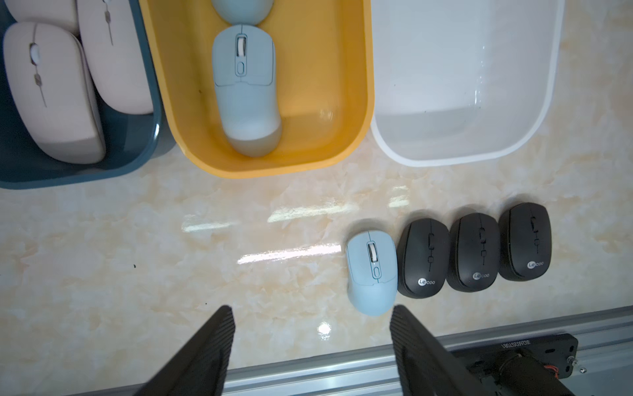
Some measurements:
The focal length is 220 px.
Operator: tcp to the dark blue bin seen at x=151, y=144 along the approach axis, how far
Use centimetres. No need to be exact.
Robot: Something like 11 centimetres.
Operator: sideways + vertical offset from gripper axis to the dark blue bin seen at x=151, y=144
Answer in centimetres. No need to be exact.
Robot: You'd move 13 centimetres to the left and 4 centimetres up.
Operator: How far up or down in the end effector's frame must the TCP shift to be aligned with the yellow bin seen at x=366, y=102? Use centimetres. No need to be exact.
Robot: For the arm to point straight at the yellow bin seen at x=366, y=102, its up/down shift in gripper coordinates is 7 centimetres up.
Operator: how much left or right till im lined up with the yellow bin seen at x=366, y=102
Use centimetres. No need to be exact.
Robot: It comes to 4 centimetres to the right.
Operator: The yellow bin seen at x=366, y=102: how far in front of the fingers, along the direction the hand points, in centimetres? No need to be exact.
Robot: Around 13 centimetres to go.
